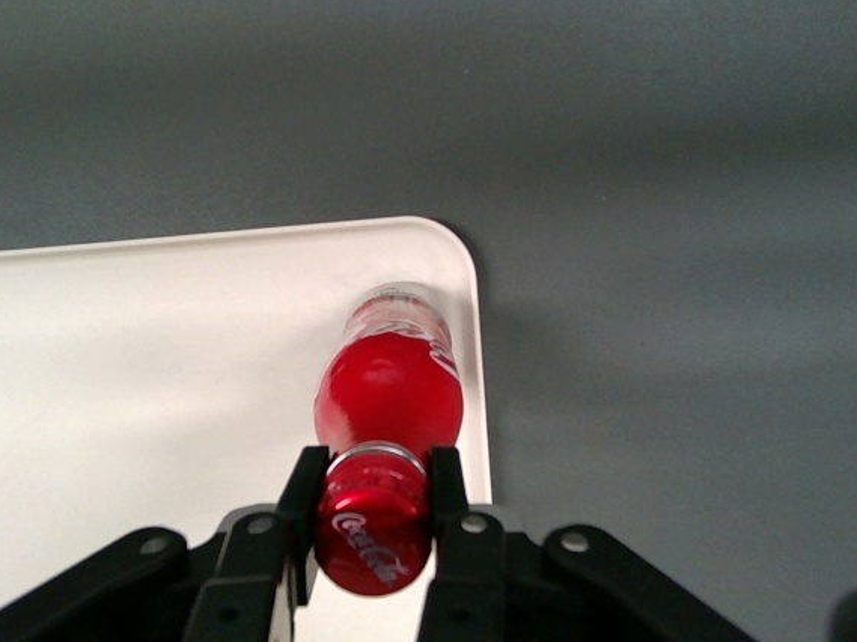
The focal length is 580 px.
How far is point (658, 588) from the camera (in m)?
0.089
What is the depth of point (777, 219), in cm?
29.4
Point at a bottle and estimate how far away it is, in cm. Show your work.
Position in the image: (390, 392)
Edge pixels: (318, 439), (455, 439)
Apparent size = 455 - 318 = 137 px
Actual size ≈ 4.1 cm
Depth = focal length * actual size / apparent size = 580 * 4.1 / 137 = 17.4 cm
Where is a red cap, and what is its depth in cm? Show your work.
Position in the image: (374, 535)
Edge pixels: (373, 442), (373, 594)
Apparent size = 594 - 442 = 152 px
Actual size ≈ 3.1 cm
Depth = focal length * actual size / apparent size = 580 * 3.1 / 152 = 11.8 cm
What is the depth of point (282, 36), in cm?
29.9
